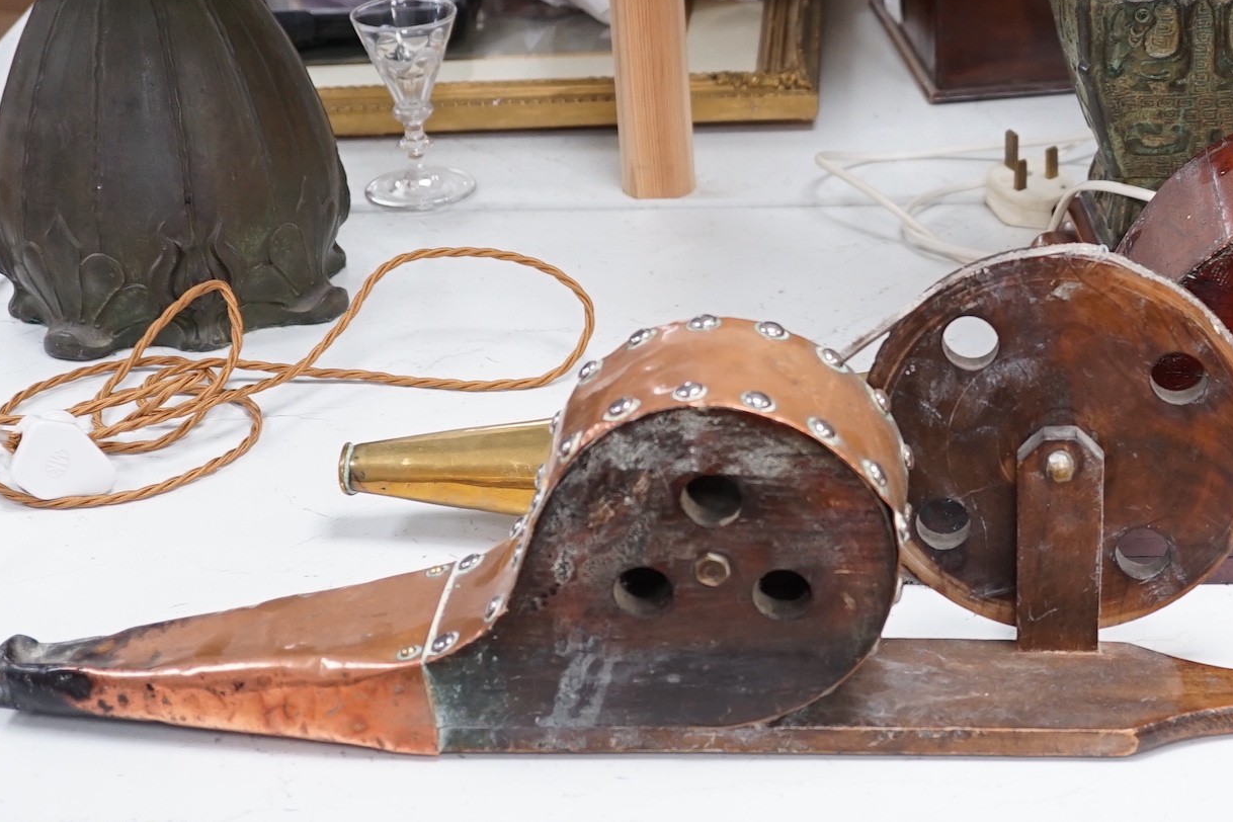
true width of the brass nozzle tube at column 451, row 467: 0.03m.
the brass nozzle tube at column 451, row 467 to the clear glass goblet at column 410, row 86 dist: 0.42m.
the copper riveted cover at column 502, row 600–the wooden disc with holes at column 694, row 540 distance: 0.08m.
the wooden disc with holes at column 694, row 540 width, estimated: 0.20m.
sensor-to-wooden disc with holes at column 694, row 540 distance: 1.22m.
